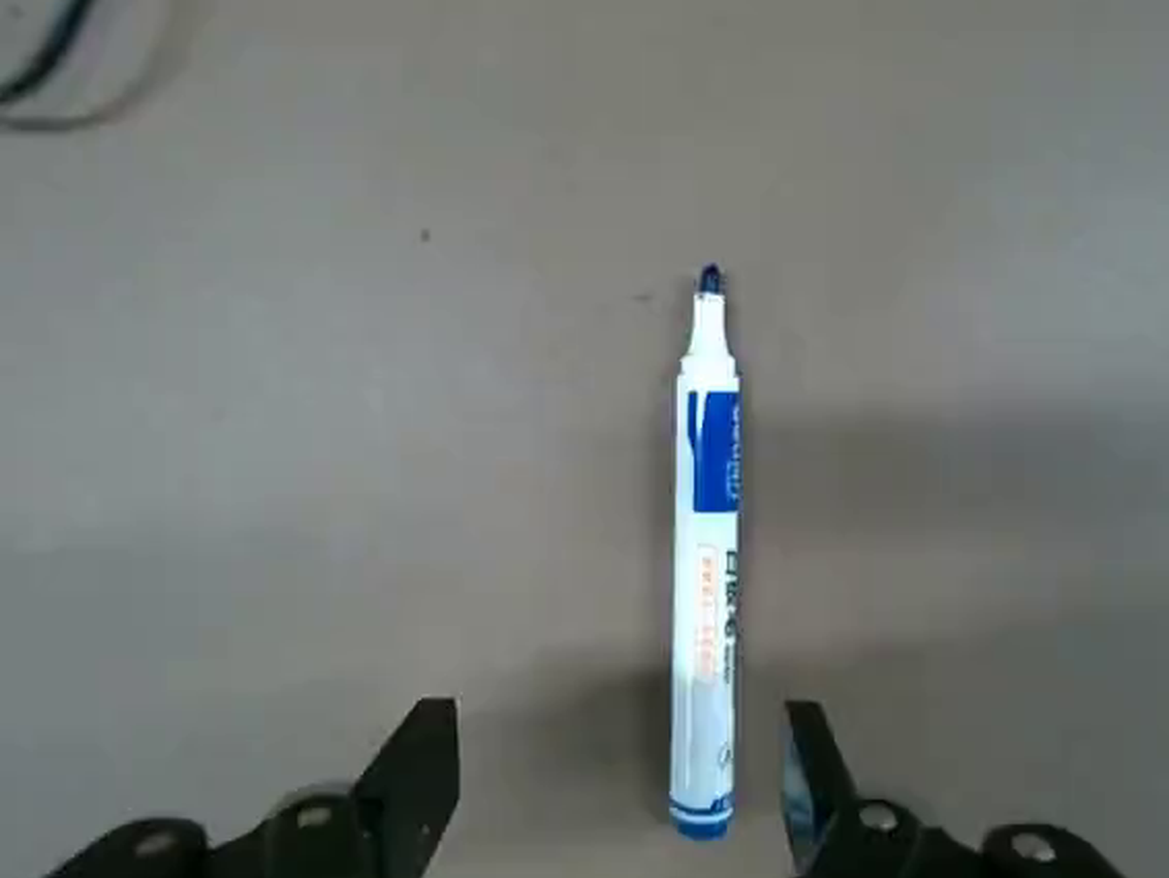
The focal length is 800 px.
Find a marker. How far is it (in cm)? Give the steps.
Pixel: (709, 379)
Endpoints: (702, 837), (711, 265)
Span in the image = √((711 - 702)² + (837 - 265)²) = 572 px
Physical span ≈ 13.6 cm
Distance = focal length × physical span / span in the image = 800 × 13.6 / 572 = 19.0 cm
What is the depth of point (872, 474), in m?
0.196
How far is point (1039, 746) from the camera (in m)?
0.199
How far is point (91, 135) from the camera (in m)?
0.196
